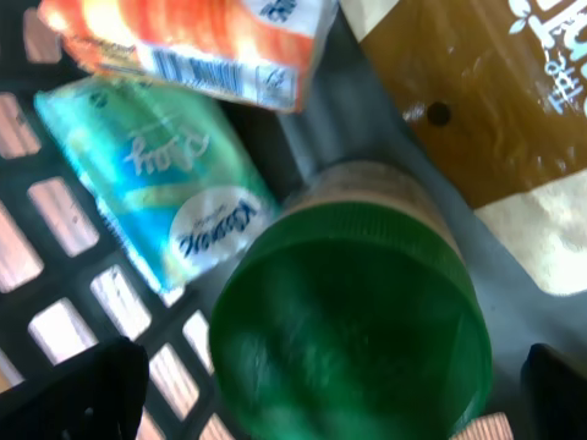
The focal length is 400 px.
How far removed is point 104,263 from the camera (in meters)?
0.145

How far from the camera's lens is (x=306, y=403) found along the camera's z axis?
8.4 cm

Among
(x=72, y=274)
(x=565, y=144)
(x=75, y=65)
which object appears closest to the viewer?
(x=565, y=144)

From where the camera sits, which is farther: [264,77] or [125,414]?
[264,77]

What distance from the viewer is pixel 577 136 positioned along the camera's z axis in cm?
9.5

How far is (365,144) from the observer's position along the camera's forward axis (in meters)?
0.156

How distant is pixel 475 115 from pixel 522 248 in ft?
0.157

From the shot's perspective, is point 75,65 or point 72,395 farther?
point 75,65

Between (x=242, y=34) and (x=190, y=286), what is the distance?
0.348 ft

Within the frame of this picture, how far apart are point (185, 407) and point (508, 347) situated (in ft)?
0.449

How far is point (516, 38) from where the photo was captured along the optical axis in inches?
3.81

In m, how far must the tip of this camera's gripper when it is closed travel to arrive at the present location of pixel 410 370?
0.023

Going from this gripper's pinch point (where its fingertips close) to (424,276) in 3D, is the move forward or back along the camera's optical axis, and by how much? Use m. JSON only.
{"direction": "back", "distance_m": 0.017}

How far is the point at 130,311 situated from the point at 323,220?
0.304ft

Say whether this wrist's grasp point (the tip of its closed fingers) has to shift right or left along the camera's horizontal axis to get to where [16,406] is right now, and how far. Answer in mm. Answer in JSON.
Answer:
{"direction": "left", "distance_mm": 51}

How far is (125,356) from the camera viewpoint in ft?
0.313

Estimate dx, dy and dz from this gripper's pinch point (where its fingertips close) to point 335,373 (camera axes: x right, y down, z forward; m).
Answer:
(0.001, -0.003, -0.014)

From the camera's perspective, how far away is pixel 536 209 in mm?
112

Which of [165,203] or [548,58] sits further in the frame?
[165,203]

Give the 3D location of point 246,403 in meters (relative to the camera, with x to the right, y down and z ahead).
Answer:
(-0.011, 0.042, 0.091)

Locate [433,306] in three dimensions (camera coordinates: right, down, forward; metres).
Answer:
(0.028, 0.017, 0.077)

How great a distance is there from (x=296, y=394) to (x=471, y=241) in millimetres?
107

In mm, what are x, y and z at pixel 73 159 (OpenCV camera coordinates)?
(-69, -19, 133)

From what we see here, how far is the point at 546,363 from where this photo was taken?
0.082 m

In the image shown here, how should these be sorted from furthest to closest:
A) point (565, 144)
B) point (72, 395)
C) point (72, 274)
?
point (72, 274) > point (565, 144) > point (72, 395)

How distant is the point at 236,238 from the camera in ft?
0.493
